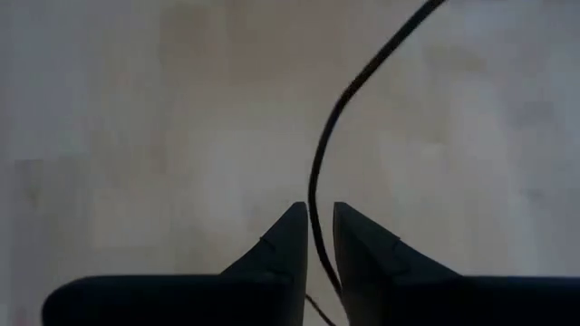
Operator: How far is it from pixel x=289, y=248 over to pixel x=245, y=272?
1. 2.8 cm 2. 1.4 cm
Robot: 2
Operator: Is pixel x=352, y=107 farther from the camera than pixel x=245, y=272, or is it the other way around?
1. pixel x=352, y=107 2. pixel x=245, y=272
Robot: 1
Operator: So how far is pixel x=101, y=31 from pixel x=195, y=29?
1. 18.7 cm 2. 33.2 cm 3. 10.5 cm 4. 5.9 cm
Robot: 4
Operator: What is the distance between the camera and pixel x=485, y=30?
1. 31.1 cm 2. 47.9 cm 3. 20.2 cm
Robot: 3
